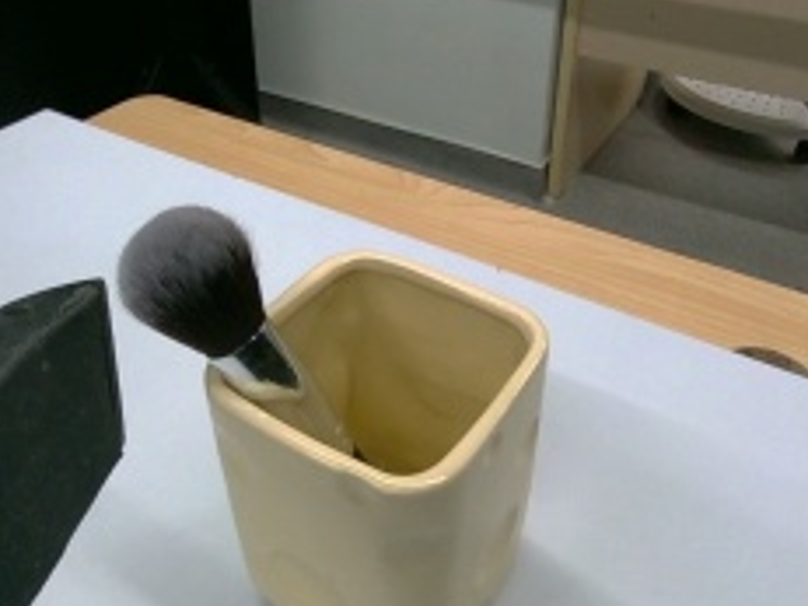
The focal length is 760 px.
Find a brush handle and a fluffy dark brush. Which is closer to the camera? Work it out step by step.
Brush handle: pixel (264, 373), depth: about 20.8 cm
Fluffy dark brush: pixel (187, 267), depth: about 18.4 cm
Depths: 18.4 < 20.8
Answer: fluffy dark brush
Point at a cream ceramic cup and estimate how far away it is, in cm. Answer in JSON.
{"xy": [383, 537], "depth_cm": 19.0}
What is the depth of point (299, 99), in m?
1.842
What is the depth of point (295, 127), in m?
1.890
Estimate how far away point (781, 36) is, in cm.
124.7
